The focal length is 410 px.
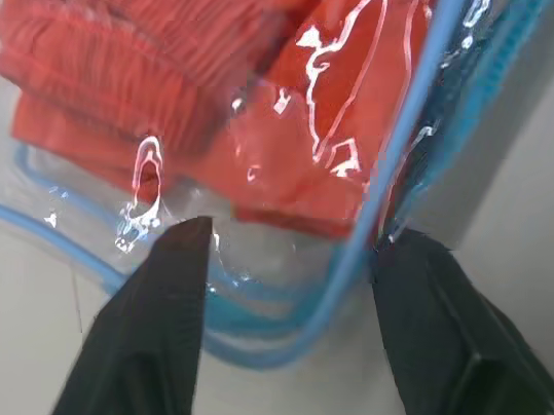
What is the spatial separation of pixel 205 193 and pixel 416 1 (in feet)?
0.245

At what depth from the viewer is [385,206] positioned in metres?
0.085

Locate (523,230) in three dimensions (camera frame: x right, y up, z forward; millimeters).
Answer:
(57, -5, 95)

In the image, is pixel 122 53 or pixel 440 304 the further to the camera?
pixel 122 53

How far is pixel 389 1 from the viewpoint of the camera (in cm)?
8.4

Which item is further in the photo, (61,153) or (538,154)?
(61,153)

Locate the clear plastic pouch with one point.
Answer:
[345,108]

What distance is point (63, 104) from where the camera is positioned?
11.5 centimetres

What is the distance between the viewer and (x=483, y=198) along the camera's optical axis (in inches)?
3.75

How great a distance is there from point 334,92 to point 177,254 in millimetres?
49

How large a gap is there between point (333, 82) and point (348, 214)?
30 mm

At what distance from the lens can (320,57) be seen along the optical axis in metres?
0.093

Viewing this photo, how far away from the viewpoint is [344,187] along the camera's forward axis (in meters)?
0.089

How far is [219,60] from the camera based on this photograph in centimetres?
9.8

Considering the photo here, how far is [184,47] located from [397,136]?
0.056m

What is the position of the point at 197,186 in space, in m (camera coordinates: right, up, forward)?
(-0.024, 0.006, 0.123)

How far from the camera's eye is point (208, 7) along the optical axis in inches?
3.80
